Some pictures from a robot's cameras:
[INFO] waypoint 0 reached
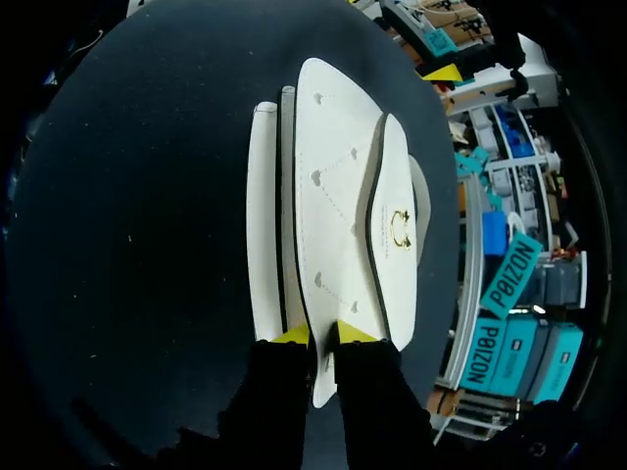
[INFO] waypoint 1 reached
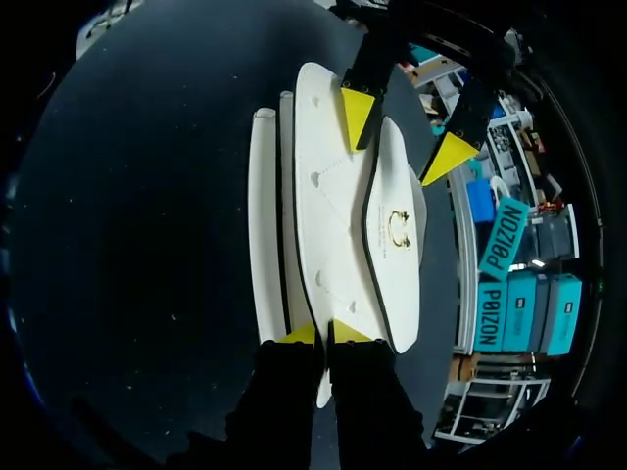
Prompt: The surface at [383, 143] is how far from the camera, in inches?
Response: 5.6

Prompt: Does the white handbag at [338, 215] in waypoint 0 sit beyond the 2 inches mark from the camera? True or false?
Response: True

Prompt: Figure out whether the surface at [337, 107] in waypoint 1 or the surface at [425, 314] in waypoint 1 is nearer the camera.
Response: surface at [337, 107] in waypoint 1

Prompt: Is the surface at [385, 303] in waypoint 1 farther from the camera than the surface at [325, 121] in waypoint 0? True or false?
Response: True

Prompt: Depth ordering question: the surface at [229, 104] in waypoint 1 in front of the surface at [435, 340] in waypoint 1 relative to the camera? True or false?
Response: True

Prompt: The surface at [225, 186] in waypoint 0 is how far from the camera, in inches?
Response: 4.8

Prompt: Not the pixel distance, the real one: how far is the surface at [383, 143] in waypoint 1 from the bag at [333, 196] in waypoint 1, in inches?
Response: 2.9

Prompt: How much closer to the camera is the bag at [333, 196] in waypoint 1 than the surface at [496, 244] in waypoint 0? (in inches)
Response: 21.4

